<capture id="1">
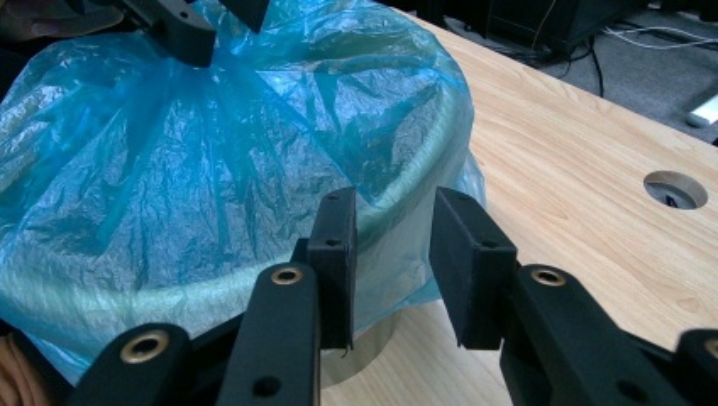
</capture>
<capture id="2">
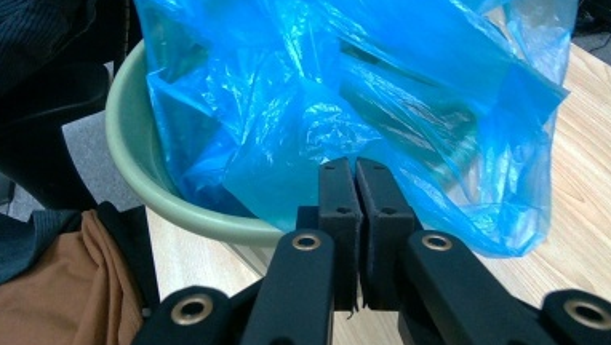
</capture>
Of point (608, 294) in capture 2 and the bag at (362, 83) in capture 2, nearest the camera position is the bag at (362, 83) in capture 2.
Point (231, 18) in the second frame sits 18.3 cm from the camera.
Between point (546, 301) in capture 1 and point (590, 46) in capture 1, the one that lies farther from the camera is point (590, 46) in capture 1.
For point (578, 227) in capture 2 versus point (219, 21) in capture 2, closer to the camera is point (219, 21) in capture 2.
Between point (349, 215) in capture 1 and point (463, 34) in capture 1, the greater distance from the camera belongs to point (463, 34) in capture 1.
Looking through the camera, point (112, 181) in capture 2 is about 120.8 cm away.
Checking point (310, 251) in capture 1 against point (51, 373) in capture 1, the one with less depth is point (310, 251) in capture 1.
